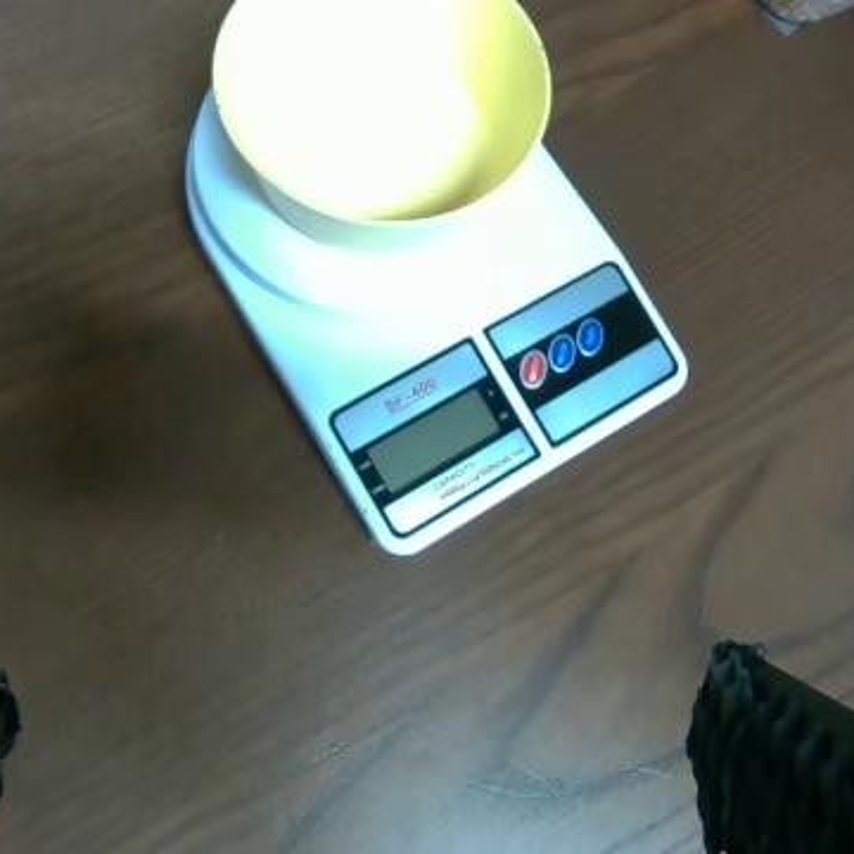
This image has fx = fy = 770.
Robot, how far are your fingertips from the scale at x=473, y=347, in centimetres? The scale at x=473, y=347 is 22.9 cm away.
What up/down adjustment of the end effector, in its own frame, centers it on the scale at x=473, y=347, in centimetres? Go 3.5 cm down.
